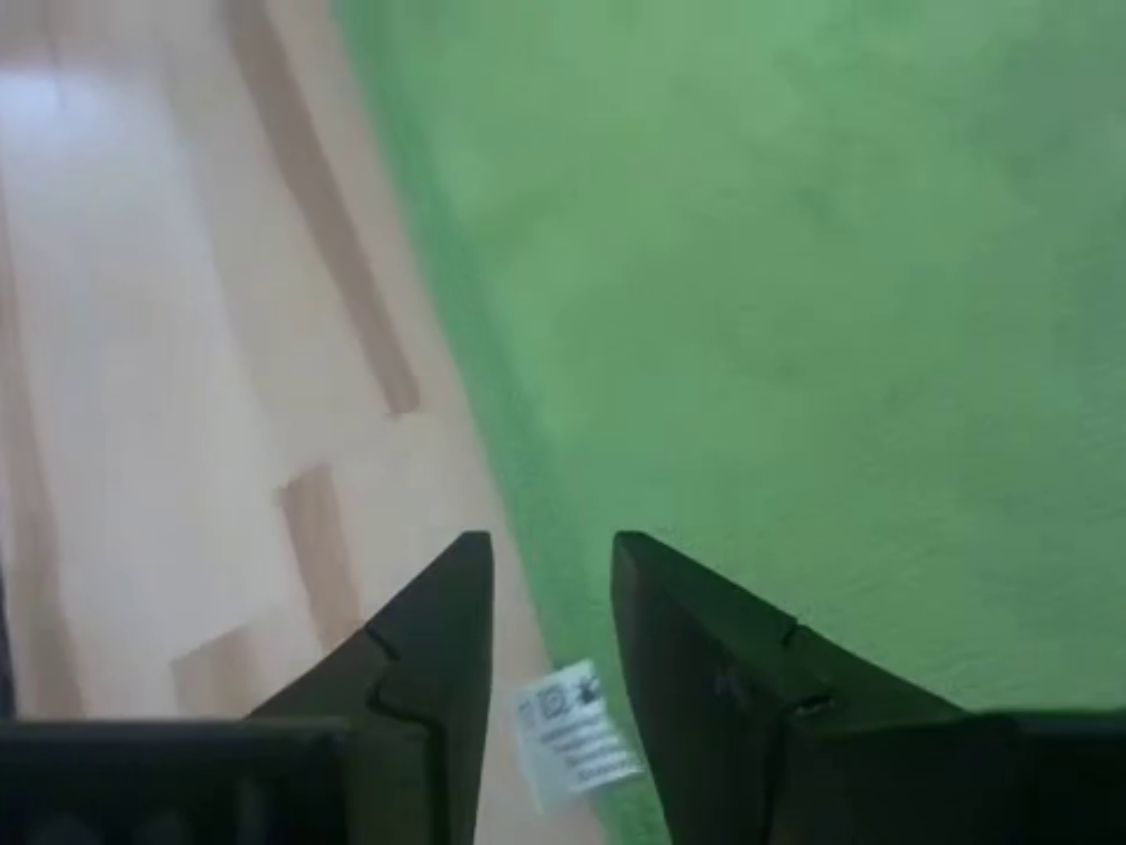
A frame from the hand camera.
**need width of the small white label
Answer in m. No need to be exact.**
0.02

